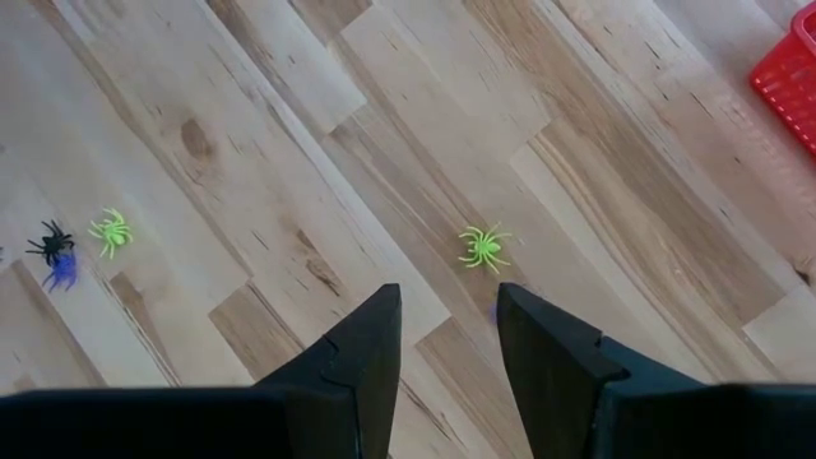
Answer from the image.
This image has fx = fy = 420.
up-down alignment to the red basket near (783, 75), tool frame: 5.6 centimetres up
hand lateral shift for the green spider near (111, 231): 22.6 centimetres left
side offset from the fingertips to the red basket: 19.0 centimetres right
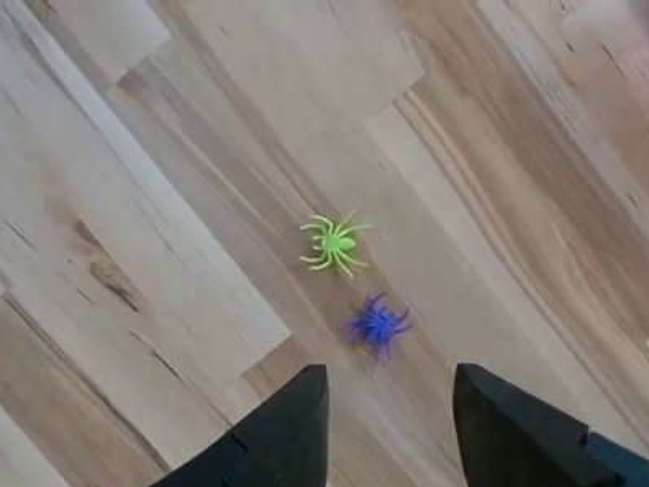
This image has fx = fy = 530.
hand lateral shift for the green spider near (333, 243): 1.8 centimetres left
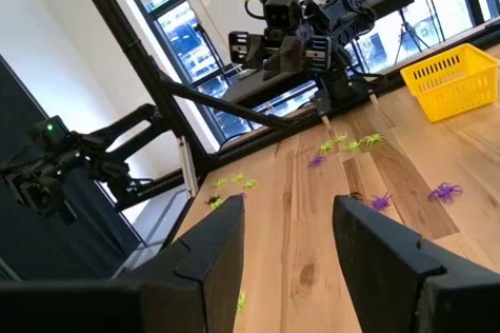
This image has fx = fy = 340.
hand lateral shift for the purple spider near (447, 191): 19.3 centimetres right
